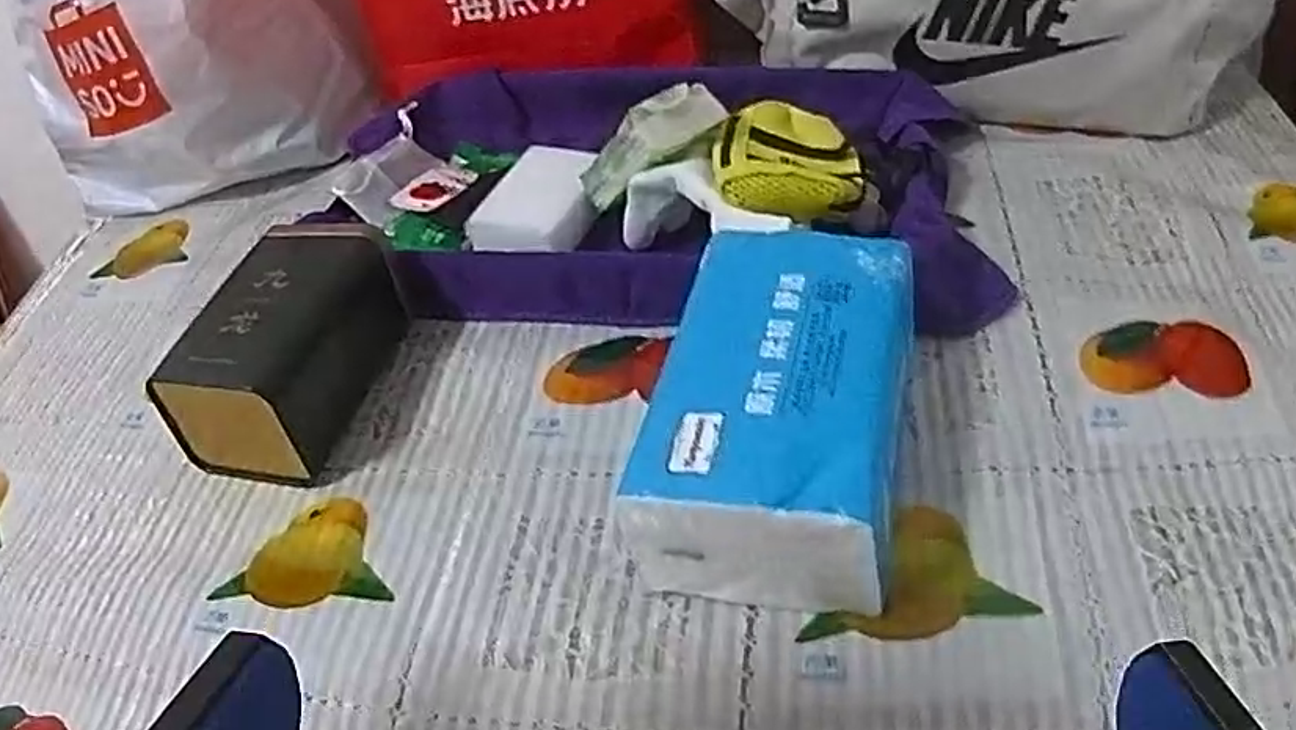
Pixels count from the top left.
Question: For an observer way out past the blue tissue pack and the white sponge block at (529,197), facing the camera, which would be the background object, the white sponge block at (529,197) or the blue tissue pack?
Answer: the blue tissue pack

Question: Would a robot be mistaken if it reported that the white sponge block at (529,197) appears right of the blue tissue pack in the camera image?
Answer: yes

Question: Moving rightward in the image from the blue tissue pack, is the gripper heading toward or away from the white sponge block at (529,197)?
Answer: away from

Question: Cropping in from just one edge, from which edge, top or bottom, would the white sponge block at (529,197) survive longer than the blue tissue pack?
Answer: bottom

